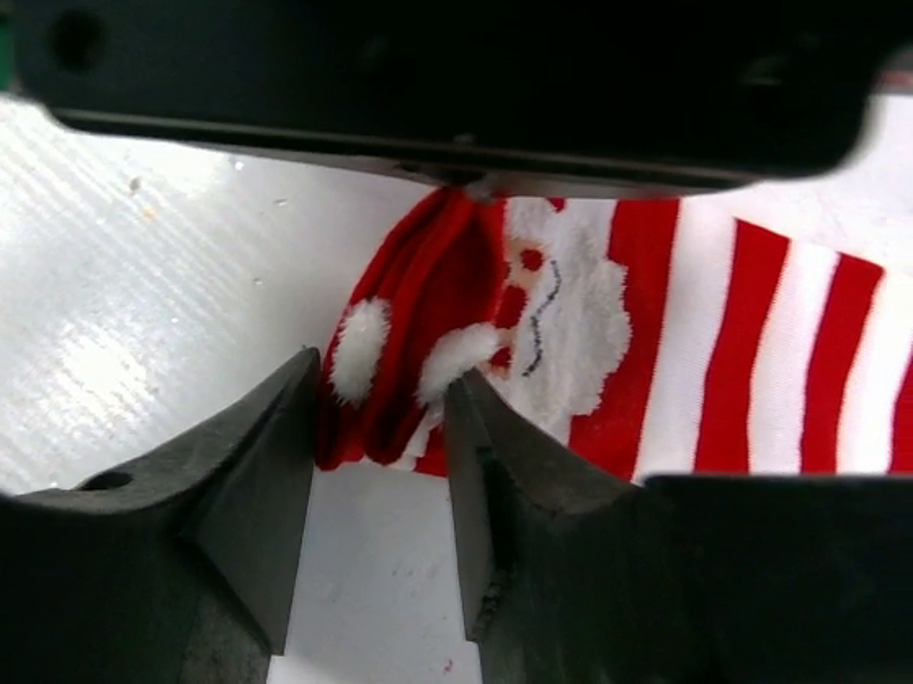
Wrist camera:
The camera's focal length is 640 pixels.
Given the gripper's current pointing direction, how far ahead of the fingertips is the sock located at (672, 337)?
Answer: About 0.019 meters
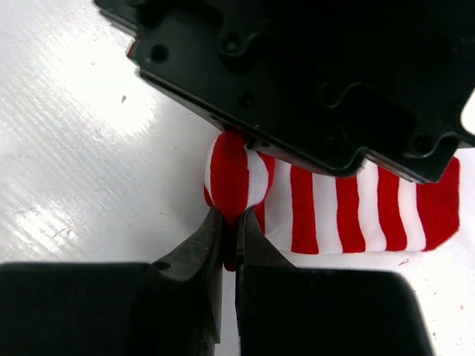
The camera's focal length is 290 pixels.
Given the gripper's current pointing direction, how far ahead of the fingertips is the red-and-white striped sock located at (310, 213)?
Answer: About 0.011 meters
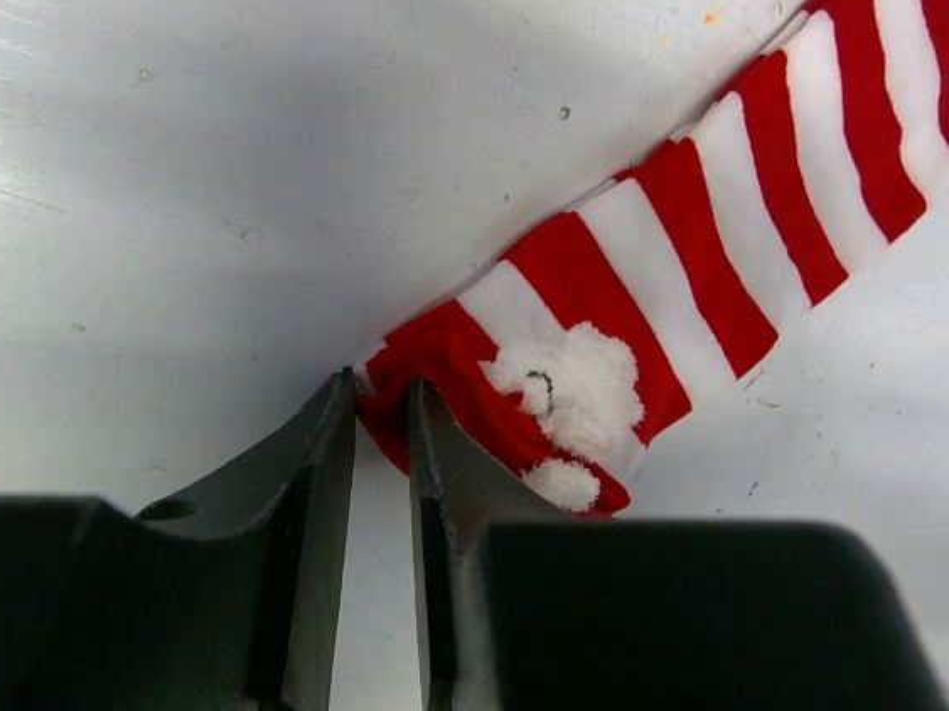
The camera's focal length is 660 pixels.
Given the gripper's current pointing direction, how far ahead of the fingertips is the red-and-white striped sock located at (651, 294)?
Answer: About 0.028 meters
